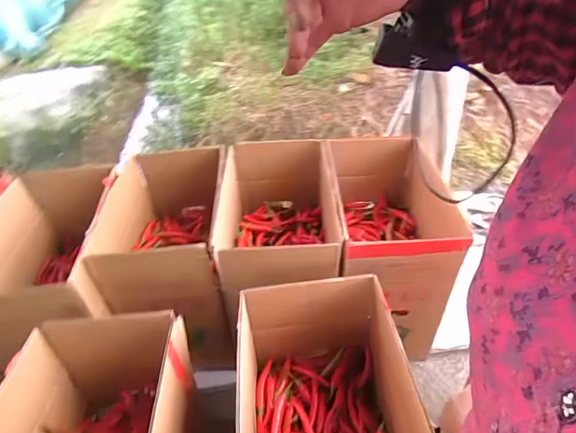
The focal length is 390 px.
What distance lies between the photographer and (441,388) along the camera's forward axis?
48.96 inches

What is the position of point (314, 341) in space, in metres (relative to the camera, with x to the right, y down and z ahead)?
(0.066, 0.324, 1.011)

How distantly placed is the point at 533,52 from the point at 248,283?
750 mm

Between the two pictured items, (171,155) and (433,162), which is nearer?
(171,155)

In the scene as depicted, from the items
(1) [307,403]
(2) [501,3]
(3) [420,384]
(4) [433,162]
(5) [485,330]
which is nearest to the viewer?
(5) [485,330]

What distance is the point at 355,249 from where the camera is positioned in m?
0.929

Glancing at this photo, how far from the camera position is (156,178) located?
131.8cm

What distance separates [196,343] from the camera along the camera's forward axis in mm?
1201

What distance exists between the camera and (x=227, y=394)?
1.242 meters

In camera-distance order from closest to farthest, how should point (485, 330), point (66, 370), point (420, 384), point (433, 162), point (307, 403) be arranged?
point (485, 330)
point (66, 370)
point (307, 403)
point (420, 384)
point (433, 162)

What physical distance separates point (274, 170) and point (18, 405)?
0.957 m

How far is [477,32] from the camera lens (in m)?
0.338

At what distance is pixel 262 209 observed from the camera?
146.8 cm

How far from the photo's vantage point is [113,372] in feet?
3.046

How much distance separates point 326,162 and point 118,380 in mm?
898

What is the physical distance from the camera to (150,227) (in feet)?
4.335

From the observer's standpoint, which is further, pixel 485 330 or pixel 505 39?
pixel 505 39

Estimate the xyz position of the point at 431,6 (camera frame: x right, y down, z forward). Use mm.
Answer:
(116, -170, 329)

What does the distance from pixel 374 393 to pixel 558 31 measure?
874 mm

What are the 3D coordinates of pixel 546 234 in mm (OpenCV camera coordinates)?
(149, 11, 233)

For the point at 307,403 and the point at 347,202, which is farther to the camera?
the point at 347,202

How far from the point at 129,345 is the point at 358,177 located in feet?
3.004

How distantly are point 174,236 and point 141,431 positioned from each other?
1.934 feet
